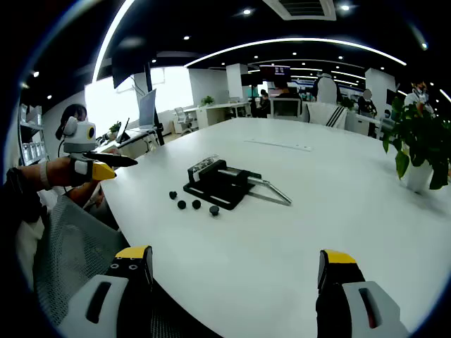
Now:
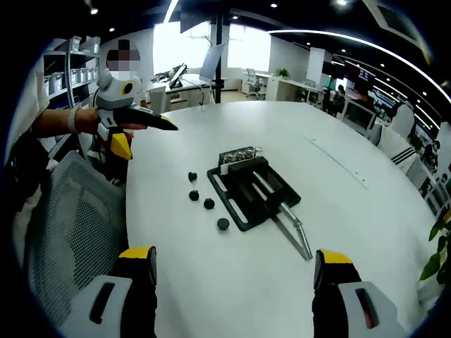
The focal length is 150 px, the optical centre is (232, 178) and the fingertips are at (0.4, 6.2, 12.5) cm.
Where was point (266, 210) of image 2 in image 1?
[240, 188]
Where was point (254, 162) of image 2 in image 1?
[215, 164]
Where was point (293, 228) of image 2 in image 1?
[266, 189]
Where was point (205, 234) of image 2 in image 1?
[203, 224]
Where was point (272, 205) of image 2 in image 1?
[243, 183]
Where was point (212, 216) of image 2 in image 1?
[202, 211]
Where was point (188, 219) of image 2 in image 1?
[183, 221]
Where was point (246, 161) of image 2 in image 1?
[210, 166]
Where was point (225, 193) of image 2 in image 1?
[204, 194]
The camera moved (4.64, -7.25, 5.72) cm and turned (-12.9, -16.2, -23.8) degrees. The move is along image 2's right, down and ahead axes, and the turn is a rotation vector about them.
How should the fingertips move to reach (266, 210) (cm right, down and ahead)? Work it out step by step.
Match in image 1: (240, 188)
Lens distortion: small
Without the rotation = (240, 188) rotated by (12.9, 16.2, 23.8) degrees = (286, 166)
Disparity in y = 166 - 210 = -44 px
Pixels from centre = 166 - 178 = -12 px
Depth = (focal length * move down - pixels from centre * move ahead) / disparity = (150 * (-7.25) - (-12) * 5.72) / (-44) = (-1087.5 - (-68.64)) / (-44) = -1018.86 / (-44) = 23.2 cm
Right of the camera ~ 5.5 cm
Down from the camera ~ 5.3 cm
From the fingertips = (right, down, depth) - fingertips = (5.5, 5.3, 23.2) - (0.4, 6.2, 12.5) = (5.1, -0.9, 10.7) cm
Between the fingers? no
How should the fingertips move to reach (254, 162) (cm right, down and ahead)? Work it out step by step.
Match in image 1: (215, 164)
Lens distortion: small
Without the rotation = (215, 164) rotated by (12.9, 16.2, 23.8) degrees = (272, 132)
Disparity in y = 132 - 162 = -30 px
Pixels from centre = 132 - 178 = -46 px
Depth = (focal length * move down - pixels from centre * move ahead) / disparity = (150 * (-7.25) - (-46) * 5.72) / (-30) = (-1087.5 - (-263.12)) / (-30) = -824.38 / (-30) = 27.5 cm
Right of the camera = (x - centre x) * depth / focal length = (254 - 232) * 27.5 / 150 = 4.0 cm
Down from the camera = (y - centre y) * depth / focal length = (162 - 178) * 27.5 / 150 = -2.9 cm
From the fingertips = (right, down, depth) - fingertips = (4.0, -2.9, 27.5) - (0.4, 6.2, 12.5) = (3.6, -9.1, 15.0) cm
Between the fingers? no
